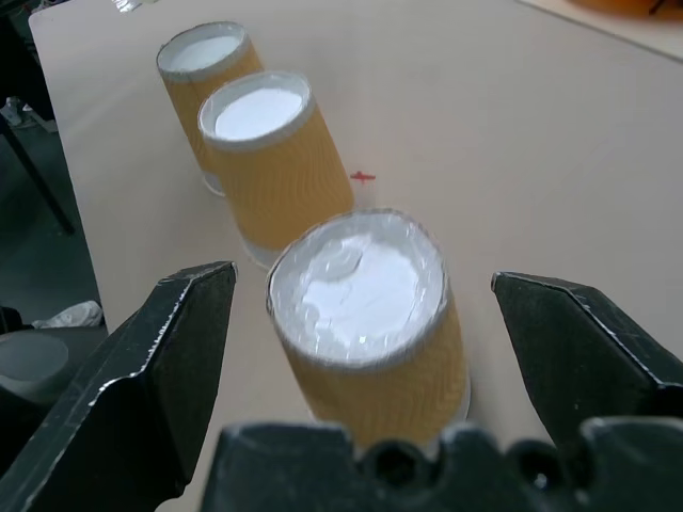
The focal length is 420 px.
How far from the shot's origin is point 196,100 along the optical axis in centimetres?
23.1

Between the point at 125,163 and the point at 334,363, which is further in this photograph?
the point at 125,163

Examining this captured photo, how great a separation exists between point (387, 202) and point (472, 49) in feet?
0.566

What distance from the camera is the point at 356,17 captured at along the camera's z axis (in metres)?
0.396

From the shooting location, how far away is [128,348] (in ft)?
0.201

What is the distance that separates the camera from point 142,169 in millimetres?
312

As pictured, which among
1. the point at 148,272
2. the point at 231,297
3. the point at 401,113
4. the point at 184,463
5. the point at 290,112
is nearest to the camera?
the point at 184,463

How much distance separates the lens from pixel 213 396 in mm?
81

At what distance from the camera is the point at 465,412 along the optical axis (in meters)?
0.170

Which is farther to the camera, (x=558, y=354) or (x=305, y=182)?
(x=305, y=182)

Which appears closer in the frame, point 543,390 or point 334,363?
point 543,390

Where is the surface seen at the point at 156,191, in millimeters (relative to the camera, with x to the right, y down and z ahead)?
(-126, -45, 294)

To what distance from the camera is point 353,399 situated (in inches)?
4.93

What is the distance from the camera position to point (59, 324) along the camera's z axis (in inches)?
44.37

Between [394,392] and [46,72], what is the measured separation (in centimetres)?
50.7

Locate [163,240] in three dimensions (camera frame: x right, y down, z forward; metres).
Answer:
(-0.109, -0.009, 0.264)

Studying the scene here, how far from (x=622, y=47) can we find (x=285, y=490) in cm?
37.1

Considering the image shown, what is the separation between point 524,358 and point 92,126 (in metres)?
0.390

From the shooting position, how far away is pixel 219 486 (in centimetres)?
4.6

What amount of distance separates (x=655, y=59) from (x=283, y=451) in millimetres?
359

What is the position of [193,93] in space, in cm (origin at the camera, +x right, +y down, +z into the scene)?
(-7.7, -8.8, 22.7)

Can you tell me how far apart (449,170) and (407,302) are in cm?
16.1

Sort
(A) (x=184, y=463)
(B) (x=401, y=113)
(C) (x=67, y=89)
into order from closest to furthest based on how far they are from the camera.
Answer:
(A) (x=184, y=463) → (B) (x=401, y=113) → (C) (x=67, y=89)
